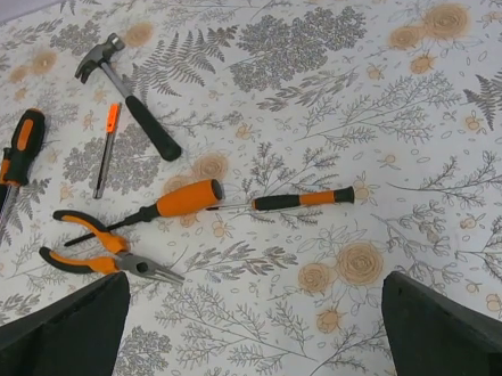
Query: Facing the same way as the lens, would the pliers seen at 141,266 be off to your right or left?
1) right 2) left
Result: 2)
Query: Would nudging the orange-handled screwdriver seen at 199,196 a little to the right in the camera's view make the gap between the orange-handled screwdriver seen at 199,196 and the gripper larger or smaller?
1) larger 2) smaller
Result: 2)
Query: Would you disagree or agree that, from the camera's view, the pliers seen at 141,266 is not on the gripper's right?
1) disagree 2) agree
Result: 2)
